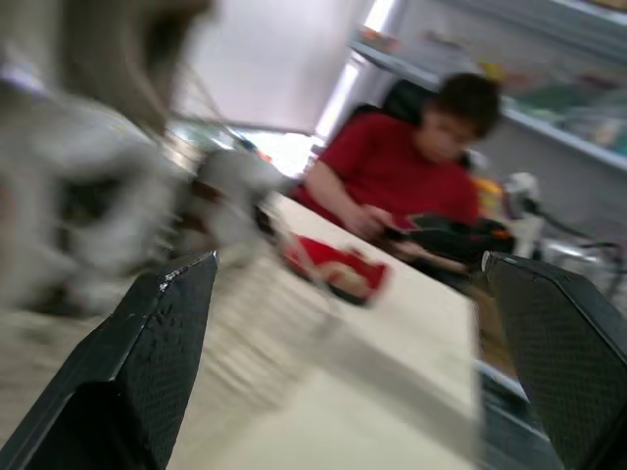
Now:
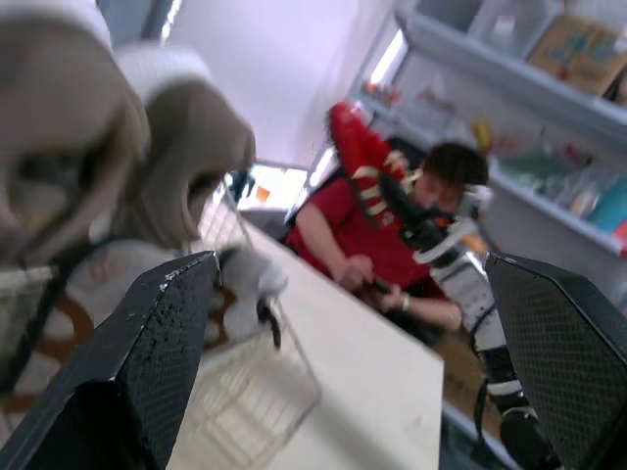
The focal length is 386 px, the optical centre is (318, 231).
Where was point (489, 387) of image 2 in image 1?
hidden
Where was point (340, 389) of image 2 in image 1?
[360, 325]
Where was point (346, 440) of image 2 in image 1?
[370, 374]
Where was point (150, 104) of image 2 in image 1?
out of view
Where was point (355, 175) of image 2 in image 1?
moved
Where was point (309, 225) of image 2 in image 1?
[315, 179]
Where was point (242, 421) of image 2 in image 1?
[252, 356]
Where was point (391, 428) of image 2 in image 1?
[419, 362]
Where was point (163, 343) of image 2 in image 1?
on the gripper
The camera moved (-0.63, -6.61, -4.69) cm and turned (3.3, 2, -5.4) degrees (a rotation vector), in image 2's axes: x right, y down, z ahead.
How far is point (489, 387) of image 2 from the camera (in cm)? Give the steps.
Same point in image 1: hidden, so can't triangulate
Depth ≈ 43.3 cm
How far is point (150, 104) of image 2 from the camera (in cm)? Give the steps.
Same point in image 1: out of view, so can't triangulate
Depth ≈ 23.3 cm
